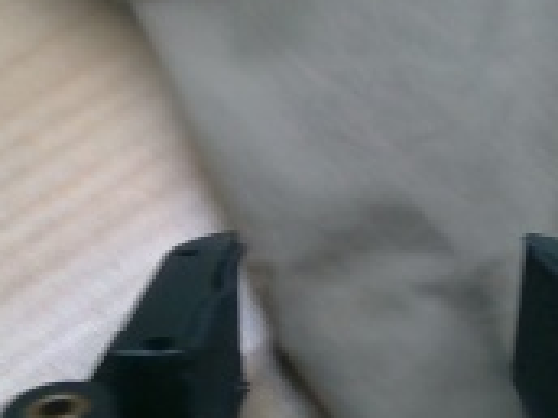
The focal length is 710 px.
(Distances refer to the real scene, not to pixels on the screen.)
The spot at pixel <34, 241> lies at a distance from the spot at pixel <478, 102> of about 0.08 meters.
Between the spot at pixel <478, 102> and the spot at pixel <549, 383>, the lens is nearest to the spot at pixel <549, 383>.
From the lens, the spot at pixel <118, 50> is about 0.15 meters away.
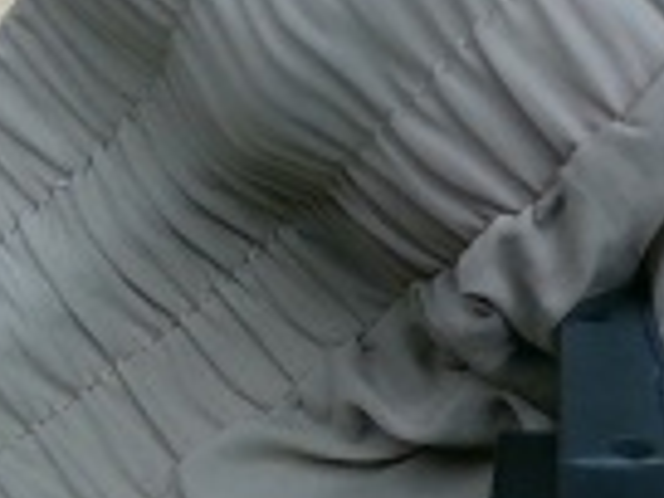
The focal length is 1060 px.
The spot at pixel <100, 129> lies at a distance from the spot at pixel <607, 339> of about 0.11 meters.
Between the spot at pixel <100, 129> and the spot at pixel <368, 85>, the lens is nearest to the spot at pixel <368, 85>.
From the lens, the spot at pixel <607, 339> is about 0.10 meters away.
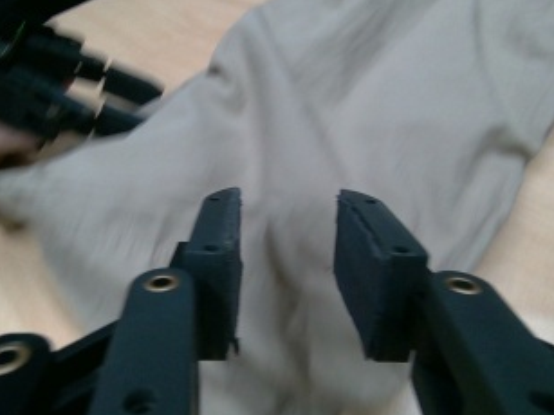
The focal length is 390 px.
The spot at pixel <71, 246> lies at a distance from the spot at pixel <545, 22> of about 0.34 meters.
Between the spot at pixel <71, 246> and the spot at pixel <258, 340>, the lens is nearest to the spot at pixel <258, 340>.
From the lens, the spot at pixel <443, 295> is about 0.07 meters away.
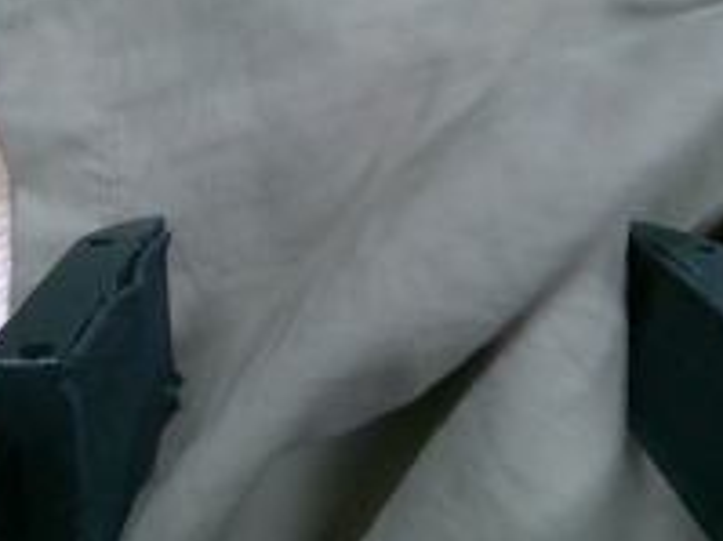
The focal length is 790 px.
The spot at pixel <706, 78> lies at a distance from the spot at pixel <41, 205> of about 0.11 meters.
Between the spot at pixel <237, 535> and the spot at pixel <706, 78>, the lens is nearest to the spot at pixel <237, 535>.
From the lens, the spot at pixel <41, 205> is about 0.11 meters away.
